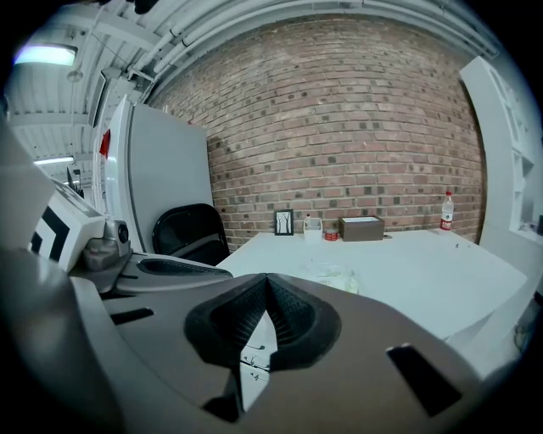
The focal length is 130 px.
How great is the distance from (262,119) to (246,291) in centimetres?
86.7

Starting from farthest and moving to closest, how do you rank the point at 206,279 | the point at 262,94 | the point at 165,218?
the point at 262,94 > the point at 165,218 > the point at 206,279

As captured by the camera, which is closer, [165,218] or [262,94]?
[165,218]

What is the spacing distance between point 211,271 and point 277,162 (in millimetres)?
697

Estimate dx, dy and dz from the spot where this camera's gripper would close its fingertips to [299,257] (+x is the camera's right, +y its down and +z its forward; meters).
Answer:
(0.125, 0.122, 0.376)

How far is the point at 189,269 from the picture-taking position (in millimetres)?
101

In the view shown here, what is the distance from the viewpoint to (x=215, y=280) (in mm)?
101

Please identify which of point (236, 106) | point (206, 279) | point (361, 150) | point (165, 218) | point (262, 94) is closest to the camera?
point (206, 279)

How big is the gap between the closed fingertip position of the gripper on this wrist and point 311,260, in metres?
0.398

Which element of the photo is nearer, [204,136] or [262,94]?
[262,94]

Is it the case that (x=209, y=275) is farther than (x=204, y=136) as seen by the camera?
No

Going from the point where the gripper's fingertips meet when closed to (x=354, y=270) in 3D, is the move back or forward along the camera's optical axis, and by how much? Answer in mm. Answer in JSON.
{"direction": "forward", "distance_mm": 235}

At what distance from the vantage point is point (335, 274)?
0.825 ft

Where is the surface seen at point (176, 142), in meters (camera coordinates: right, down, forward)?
(-0.497, -0.380, 0.548)

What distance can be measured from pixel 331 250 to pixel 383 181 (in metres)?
0.472

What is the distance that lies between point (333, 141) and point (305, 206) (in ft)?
1.267

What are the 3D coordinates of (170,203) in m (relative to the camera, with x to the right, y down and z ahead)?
(-0.484, -0.046, 0.538)

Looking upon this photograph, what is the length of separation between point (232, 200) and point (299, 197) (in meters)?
0.452

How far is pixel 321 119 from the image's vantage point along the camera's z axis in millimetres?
574

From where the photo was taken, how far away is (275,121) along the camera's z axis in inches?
25.90

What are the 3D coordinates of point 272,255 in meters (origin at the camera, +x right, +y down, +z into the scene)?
(0.015, 0.180, 0.524)

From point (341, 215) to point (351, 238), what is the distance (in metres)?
0.155

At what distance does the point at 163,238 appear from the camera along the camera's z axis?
0.449m

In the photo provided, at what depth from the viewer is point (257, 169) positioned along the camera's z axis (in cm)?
75.4

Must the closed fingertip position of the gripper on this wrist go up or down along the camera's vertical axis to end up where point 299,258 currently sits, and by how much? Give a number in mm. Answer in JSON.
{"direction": "down", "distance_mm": 125}

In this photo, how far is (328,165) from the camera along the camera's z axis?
0.618m

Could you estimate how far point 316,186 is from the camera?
66.0cm
